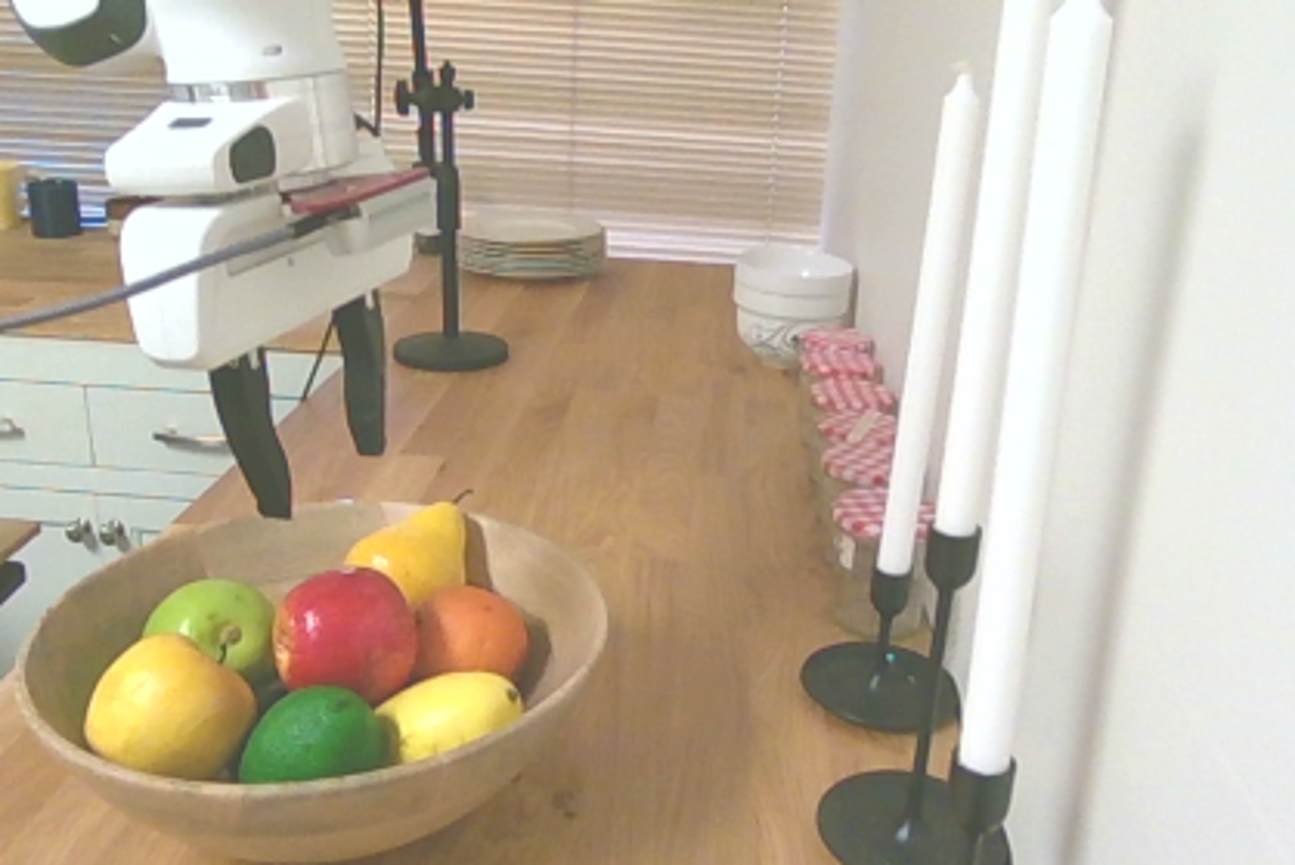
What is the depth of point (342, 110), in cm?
59.7
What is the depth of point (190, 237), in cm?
53.7
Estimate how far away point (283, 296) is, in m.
0.605
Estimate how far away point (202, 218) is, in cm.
54.0
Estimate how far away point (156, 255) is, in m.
0.544
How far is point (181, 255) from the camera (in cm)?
53.9
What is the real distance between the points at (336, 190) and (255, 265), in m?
0.062
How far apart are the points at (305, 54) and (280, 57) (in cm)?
1.3
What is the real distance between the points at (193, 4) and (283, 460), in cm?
22.4
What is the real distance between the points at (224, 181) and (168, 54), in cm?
8.9
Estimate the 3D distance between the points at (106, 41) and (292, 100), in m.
0.097
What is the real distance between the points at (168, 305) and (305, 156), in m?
0.096
